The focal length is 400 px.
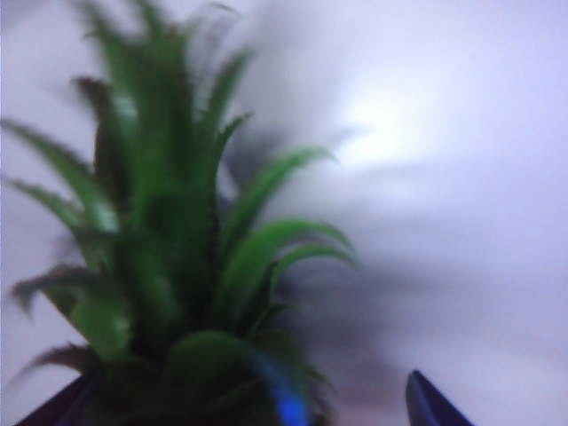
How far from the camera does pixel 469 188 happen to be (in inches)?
4.66

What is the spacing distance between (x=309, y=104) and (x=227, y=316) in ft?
0.229

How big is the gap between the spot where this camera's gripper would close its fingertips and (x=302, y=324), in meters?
0.064

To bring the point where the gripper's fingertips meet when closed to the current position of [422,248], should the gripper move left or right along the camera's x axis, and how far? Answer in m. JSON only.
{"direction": "right", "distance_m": 0.051}

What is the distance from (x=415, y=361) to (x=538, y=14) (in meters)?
0.112

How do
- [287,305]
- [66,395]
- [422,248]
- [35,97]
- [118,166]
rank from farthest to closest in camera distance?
[35,97] > [287,305] > [422,248] > [118,166] > [66,395]

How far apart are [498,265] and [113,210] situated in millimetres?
110

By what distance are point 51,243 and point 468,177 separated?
194mm

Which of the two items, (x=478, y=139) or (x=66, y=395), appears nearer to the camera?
(x=66, y=395)

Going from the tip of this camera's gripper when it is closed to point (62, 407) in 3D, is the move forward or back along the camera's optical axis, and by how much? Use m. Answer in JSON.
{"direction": "back", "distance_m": 0.020}

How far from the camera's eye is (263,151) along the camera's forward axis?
0.140 meters

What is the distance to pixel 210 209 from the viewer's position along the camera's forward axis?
11.2cm

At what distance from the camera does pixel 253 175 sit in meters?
0.144

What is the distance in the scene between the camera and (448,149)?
0.385 feet

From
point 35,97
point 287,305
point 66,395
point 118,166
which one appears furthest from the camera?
point 35,97

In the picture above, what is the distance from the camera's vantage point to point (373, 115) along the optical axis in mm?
123

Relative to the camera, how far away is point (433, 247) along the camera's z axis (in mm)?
128

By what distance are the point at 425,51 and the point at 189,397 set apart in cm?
10.8

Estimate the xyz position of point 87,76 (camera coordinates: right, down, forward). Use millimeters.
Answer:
(-81, -54, 160)

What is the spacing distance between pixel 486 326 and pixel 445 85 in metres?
0.076

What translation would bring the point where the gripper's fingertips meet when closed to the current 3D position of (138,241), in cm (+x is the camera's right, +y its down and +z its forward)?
(-2.7, -3.1, 0.1)

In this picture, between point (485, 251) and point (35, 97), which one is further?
point (35, 97)

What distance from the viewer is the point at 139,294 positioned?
3.87 inches

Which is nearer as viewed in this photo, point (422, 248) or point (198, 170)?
point (198, 170)

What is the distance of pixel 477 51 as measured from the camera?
0.108 m

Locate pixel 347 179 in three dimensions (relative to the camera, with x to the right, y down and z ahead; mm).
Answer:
(18, -11, 132)

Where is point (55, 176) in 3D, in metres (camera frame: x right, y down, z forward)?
(-0.108, -0.017, 0.186)
